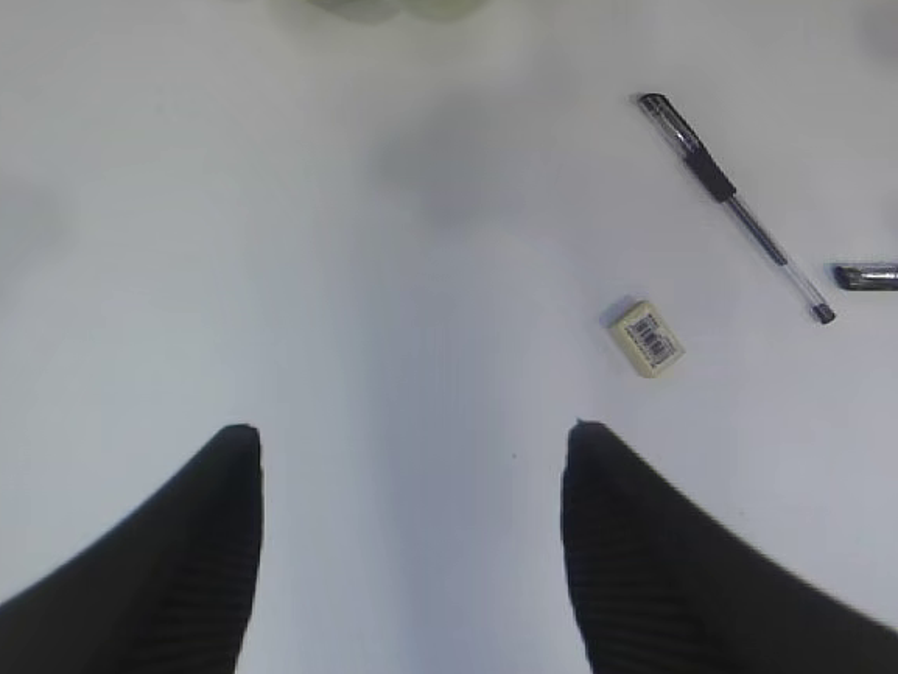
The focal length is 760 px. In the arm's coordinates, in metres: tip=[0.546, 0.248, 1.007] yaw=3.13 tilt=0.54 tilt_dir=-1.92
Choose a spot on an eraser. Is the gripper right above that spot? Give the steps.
Eraser: at (648, 338)
Spot straight below the gripper: (307, 415)
Gap right in the image: about 0.161 m
Gap up in the image: about 0.037 m
Image right, in the arm's axes = (cos(yaw), sin(yaw)) = (cos(3.13), sin(3.13)) = (-1.000, 0.012)
Image up, in the arm's axes = (-sin(yaw), cos(yaw)) = (-0.012, -1.000)
Move = gap right * image right + gap up * image up = 0.161 * (-1.000, 0.012) + 0.037 * (-0.012, -1.000) = (-0.161, -0.035) m
Target = tip + move = (0.546, 0.248) + (-0.161, -0.035) = (0.385, 0.213) m
Distance to move = sqrt((-0.161)^2 + (-0.035)^2) = 0.165 m
Lined up (within 0.02 m)? 0.165 >= 0.02, so no
